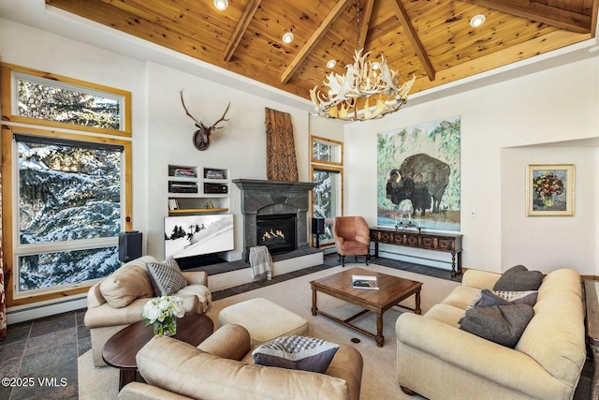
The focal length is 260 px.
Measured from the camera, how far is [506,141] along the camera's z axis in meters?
4.72

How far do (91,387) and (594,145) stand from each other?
7.59 meters

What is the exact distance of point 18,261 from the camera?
127 inches

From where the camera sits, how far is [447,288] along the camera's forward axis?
430 centimetres

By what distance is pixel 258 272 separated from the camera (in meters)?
4.75

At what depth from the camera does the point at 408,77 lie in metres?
5.54

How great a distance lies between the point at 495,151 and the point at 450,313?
12.9ft

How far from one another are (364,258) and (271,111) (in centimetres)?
416

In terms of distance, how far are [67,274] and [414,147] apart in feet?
21.9

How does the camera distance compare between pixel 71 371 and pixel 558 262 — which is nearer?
pixel 71 371

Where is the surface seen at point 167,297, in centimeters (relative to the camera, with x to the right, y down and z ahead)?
(-91, 67, 176)

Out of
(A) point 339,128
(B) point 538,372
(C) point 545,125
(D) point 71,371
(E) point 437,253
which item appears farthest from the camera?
(A) point 339,128

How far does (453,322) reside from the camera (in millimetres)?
2201

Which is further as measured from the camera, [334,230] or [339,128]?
[339,128]

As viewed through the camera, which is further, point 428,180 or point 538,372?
point 428,180

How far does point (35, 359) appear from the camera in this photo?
245 centimetres

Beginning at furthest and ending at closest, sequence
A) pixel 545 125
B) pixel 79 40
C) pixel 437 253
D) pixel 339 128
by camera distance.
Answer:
pixel 339 128 > pixel 437 253 > pixel 545 125 > pixel 79 40

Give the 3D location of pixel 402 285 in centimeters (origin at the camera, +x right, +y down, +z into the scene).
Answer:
(130, 107, 322)

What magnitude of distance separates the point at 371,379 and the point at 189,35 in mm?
5172

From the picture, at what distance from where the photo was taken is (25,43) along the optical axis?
325 centimetres

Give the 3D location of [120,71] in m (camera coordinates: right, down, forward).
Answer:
(-2.75, -1.97, 3.93)

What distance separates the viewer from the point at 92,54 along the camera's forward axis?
370cm

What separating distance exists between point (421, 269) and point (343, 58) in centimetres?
478
